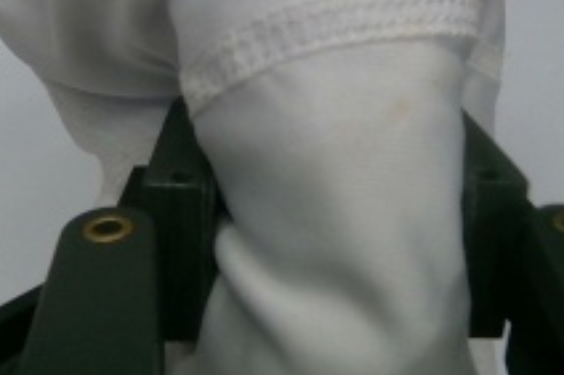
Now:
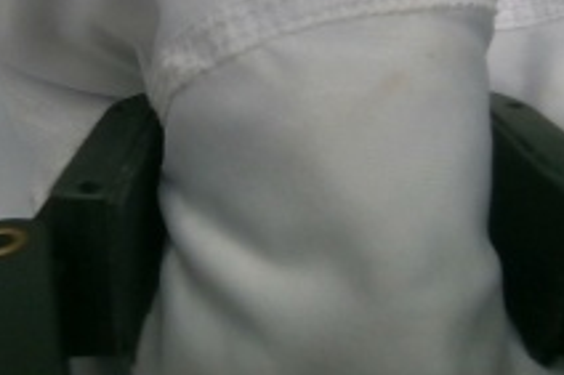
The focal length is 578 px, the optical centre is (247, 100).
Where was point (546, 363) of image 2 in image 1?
out of view
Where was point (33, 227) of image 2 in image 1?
on the gripper
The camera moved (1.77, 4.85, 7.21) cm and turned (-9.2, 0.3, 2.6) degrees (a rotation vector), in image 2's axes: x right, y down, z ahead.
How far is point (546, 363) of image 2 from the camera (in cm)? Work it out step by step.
In image 1: out of view, so can't triangulate
Depth: about 7.3 cm
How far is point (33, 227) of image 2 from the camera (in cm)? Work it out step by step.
In image 1: it moves with the camera, so can't triangulate
Depth: about 6.7 cm
